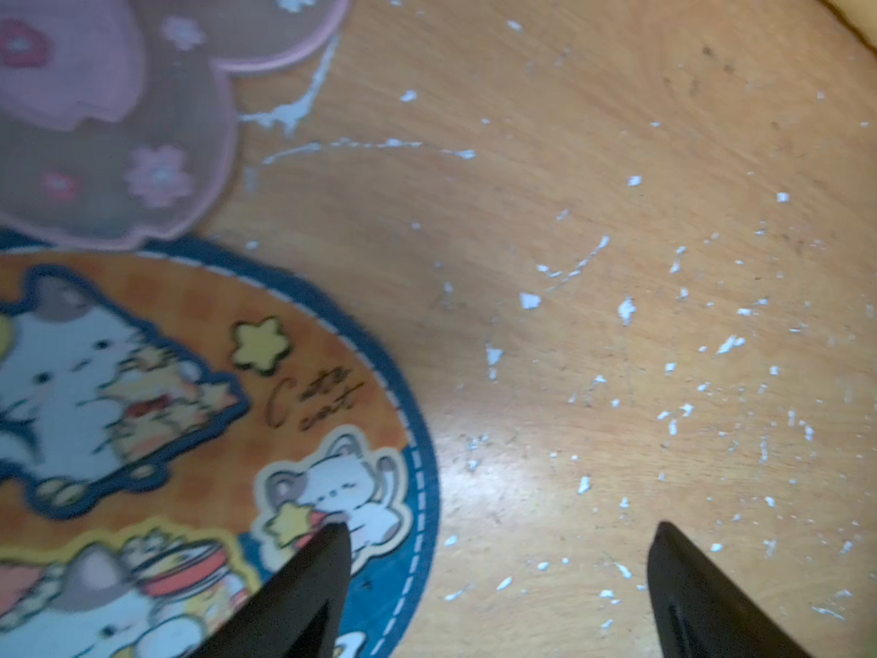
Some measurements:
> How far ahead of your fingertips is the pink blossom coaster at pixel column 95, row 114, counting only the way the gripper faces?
4.7 centimetres
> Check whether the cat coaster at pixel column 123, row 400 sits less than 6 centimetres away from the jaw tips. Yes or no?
no
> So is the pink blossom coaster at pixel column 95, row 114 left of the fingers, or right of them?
left
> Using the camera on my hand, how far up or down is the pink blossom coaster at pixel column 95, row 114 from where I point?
up 9.1 centimetres
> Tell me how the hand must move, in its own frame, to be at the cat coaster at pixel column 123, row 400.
left 10.3 centimetres, up 2.3 centimetres, forward 2.3 centimetres
